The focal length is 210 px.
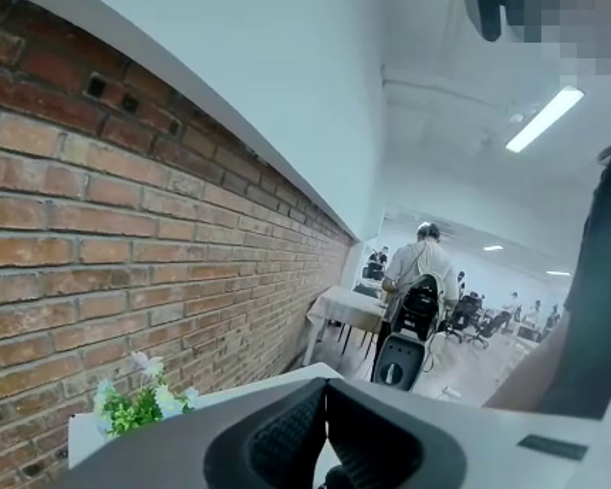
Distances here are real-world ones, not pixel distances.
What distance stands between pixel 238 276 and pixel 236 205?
0.904 ft

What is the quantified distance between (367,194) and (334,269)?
0.973 meters

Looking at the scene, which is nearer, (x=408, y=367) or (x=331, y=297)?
(x=408, y=367)

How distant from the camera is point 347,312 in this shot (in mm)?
1803

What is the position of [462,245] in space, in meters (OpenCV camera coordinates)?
(3.446, -0.080, 4.115)

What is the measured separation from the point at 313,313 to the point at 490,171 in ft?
10.920

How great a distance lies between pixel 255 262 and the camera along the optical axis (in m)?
0.910

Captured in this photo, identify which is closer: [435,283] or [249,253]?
[249,253]

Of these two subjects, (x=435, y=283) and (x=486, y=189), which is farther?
(x=486, y=189)

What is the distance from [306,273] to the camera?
5.190 feet

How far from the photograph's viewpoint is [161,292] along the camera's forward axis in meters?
0.504

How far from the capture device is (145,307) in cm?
46.1

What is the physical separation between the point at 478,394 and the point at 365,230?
9.563 feet

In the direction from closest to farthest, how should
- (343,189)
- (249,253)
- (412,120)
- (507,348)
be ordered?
(249,253), (343,189), (412,120), (507,348)

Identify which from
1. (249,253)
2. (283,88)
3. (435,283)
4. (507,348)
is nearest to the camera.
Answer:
(283,88)

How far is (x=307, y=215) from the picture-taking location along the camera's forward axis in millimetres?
1322

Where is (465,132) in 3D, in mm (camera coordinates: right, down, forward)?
(1962, -1478, 2228)

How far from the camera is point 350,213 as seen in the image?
1.838 meters

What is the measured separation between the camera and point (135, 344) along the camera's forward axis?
435mm

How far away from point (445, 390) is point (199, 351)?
268.2cm

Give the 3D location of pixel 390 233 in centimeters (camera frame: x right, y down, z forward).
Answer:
(182.6, -26.1, 450.5)

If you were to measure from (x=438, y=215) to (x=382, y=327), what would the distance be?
2.286 meters

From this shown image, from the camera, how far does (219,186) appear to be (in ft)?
2.065
